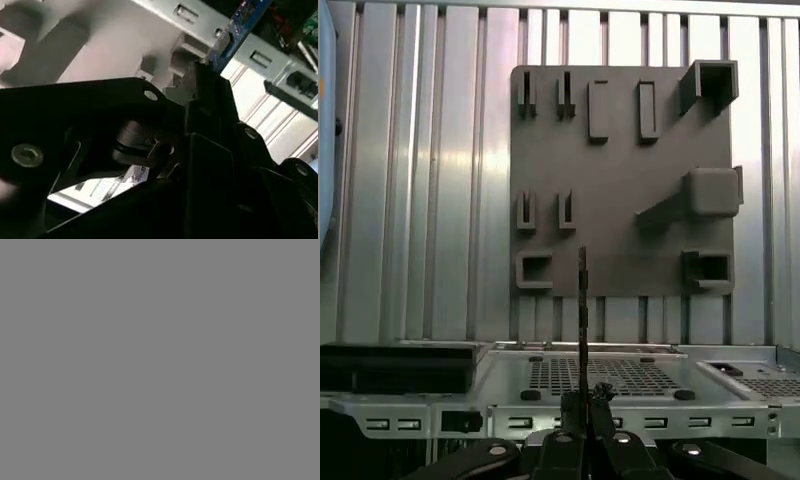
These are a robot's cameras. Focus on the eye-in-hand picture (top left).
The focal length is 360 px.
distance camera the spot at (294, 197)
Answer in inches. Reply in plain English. Looking through the camera, the spot at (294, 197) is about 3.6 inches away.
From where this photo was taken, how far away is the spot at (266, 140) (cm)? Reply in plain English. Along the camera's viewing axis, the spot at (266, 140) is 41.5 centimetres out.
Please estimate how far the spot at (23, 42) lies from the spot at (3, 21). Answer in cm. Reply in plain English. Taking depth into account, the spot at (23, 42) and the spot at (3, 21) are 2.8 centimetres apart.
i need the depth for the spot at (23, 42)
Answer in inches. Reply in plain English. Along the camera's viewing axis, the spot at (23, 42) is 13.1 inches out.
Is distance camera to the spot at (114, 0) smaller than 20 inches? yes
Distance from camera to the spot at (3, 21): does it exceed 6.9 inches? yes
